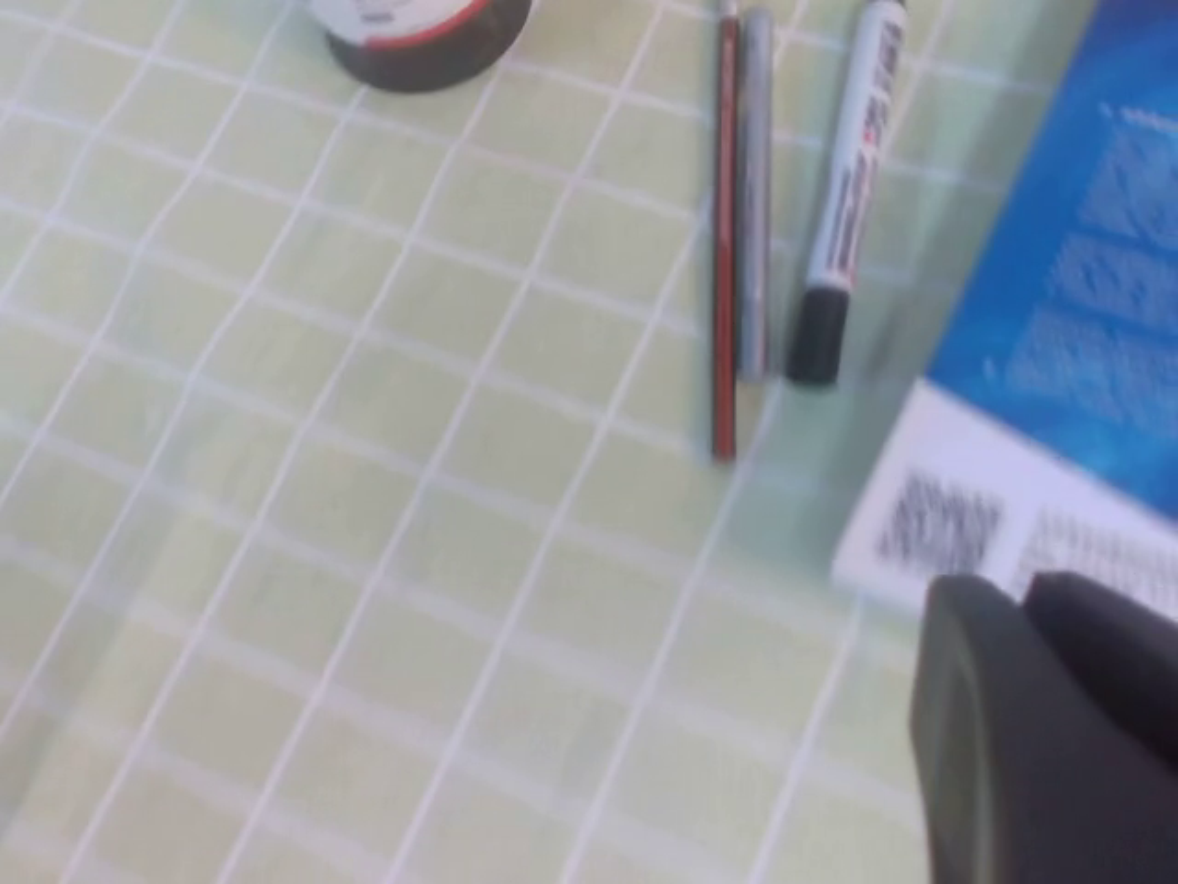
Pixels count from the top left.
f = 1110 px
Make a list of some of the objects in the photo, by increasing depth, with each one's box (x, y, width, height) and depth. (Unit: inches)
blue and white booklet: [834, 0, 344, 619], 12.0 in
dark red pencil: [712, 0, 28, 462], 14.4 in
gray pen: [736, 7, 39, 376], 15.3 in

